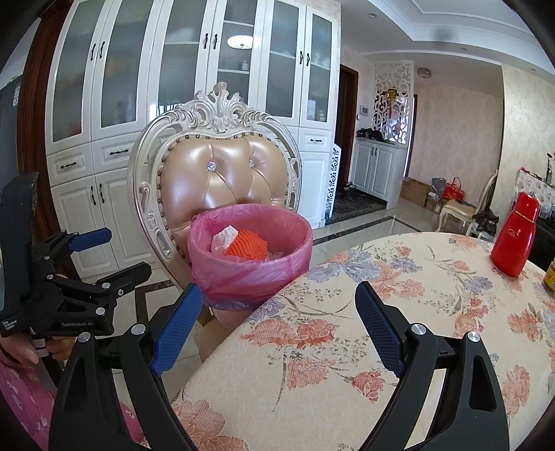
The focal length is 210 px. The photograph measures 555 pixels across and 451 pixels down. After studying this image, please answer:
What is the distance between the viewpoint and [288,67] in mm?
1302

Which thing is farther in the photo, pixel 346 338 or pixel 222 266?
pixel 222 266

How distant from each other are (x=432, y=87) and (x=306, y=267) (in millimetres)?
4477

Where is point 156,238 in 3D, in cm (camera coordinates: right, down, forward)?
(-27.0, 2.0, 41.4)

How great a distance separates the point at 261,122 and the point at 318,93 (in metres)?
1.32

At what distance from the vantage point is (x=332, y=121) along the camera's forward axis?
1758mm

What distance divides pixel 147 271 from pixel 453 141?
169.89 inches

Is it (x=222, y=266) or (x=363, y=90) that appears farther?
(x=363, y=90)

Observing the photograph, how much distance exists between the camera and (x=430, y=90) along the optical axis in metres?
2.61

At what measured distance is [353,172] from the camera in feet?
10.87

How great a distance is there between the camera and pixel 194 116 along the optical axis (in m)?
0.46

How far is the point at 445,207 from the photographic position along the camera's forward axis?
208.0 centimetres

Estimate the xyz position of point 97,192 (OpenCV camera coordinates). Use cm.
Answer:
(-115.4, -23.7, 97.2)

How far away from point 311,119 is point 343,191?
70.61 inches

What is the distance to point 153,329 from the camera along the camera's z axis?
0.07 m

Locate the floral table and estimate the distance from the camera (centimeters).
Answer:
(347,312), 28.0 centimeters

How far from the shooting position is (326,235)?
84.25 inches

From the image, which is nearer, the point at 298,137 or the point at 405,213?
the point at 298,137
